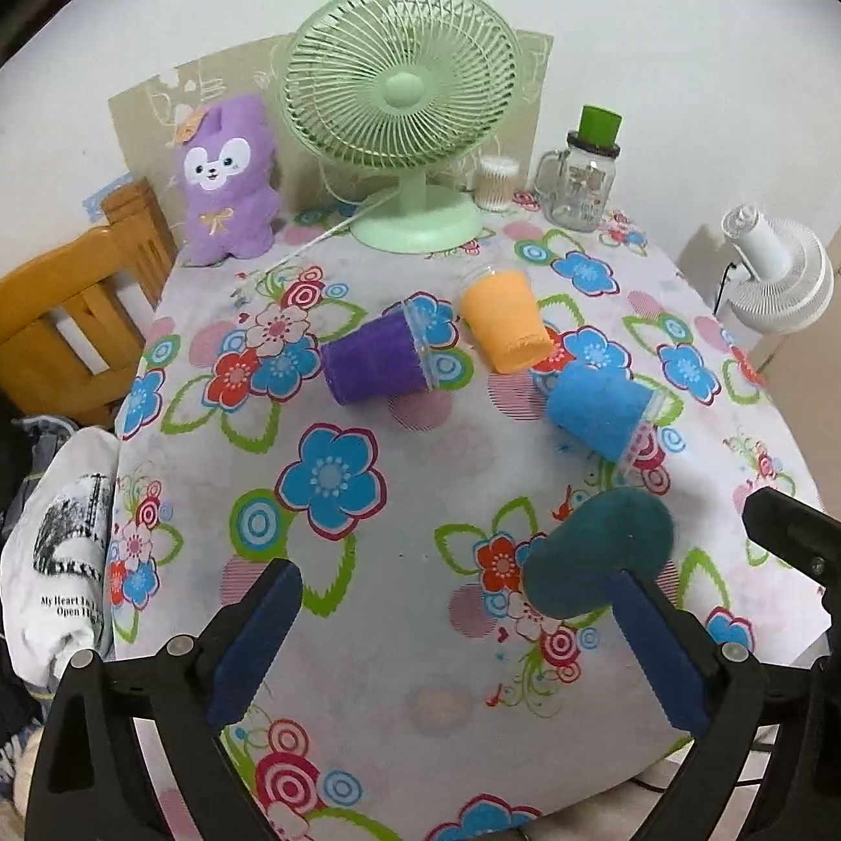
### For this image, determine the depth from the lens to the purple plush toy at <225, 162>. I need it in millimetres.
317

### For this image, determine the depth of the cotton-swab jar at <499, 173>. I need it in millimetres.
444

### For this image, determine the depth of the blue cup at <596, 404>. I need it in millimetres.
276

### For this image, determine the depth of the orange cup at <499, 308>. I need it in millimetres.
314

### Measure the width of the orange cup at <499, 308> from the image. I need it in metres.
0.062

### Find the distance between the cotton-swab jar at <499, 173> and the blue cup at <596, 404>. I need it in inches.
15.1

